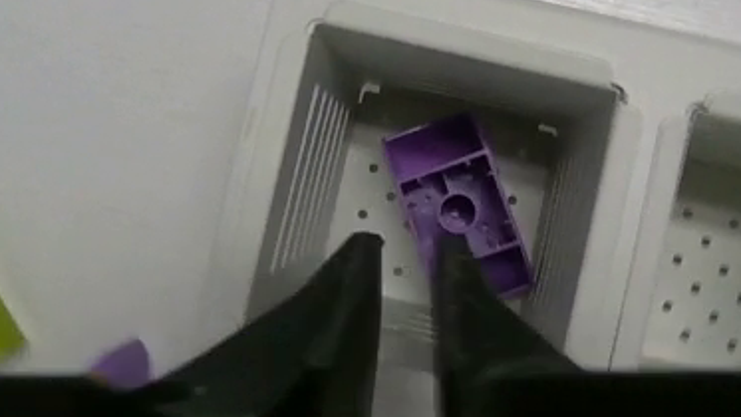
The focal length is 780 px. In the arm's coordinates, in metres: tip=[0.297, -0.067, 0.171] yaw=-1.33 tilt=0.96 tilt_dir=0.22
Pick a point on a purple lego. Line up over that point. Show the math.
Purple lego: at (442, 165)
Going straight down, the gripper lands at: (414, 235)
Offset right in the picture ≈ 0.010 m
Offset up in the picture ≈ 0.023 m
Picture right, in the arm's axes = (cos(yaw), sin(yaw)) = (cos(-1.33), sin(-1.33)) = (0.238, -0.971)
Picture up, in the arm's axes = (-sin(yaw), cos(yaw)) = (0.971, 0.238)
Move = offset right × picture right + offset up × picture up = 0.010 × (0.238, -0.971) + 0.023 × (0.971, 0.238) = (0.025, -0.004) m
Goal = tip + move = (0.297, -0.067) + (0.025, -0.004) = (0.322, -0.071) m
Length of the move = √(0.025² + (-0.004)²) = 0.025 m
Lined up already (within 0.02 m)? 0.025 ≥ 0.02, so no
